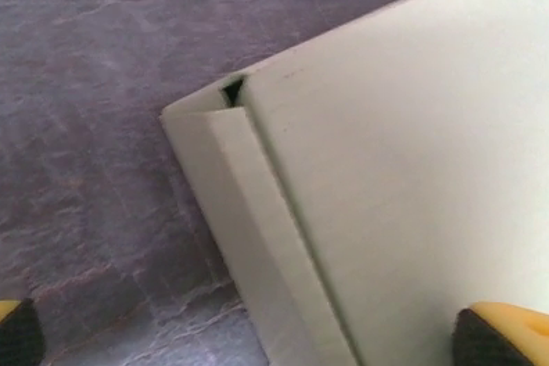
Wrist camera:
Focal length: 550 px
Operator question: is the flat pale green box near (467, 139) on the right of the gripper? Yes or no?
Yes
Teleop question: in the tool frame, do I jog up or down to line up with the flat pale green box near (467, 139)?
Up
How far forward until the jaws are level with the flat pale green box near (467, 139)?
1.7 centimetres
